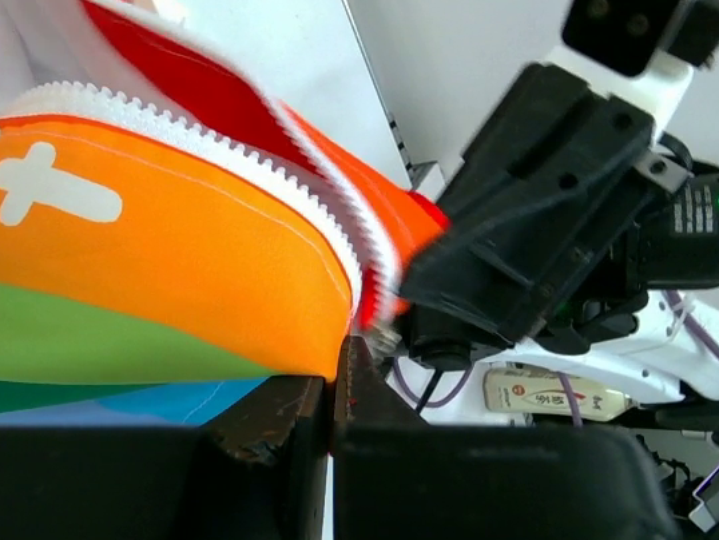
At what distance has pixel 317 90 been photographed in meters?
0.519

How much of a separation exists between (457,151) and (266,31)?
12.80 inches

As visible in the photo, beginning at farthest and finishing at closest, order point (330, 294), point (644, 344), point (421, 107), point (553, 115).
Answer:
1. point (421, 107)
2. point (644, 344)
3. point (553, 115)
4. point (330, 294)

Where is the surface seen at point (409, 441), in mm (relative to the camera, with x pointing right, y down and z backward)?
(3, 11, -33)

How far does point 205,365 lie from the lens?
0.344ft

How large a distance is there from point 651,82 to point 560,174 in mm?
69

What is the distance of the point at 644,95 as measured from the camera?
0.719 feet

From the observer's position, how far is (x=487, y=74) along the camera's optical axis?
63.5 centimetres

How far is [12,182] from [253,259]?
0.049m

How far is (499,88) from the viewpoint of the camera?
0.639m

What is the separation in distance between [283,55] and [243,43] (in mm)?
50

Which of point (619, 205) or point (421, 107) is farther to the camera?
point (421, 107)

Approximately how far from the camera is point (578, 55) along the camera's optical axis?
9.17 inches

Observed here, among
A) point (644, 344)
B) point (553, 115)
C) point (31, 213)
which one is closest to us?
point (31, 213)

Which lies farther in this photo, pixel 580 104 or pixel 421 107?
pixel 421 107

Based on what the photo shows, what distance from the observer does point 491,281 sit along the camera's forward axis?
211 mm

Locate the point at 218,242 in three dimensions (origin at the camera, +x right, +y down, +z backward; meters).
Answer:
(-0.030, -0.006, -0.110)

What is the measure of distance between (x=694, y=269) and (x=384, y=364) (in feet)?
1.146

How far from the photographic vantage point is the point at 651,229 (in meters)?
0.268

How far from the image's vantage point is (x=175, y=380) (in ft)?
0.345

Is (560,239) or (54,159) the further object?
(560,239)

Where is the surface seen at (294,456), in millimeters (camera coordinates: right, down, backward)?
(-9, 25, -70)

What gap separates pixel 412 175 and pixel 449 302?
509 mm
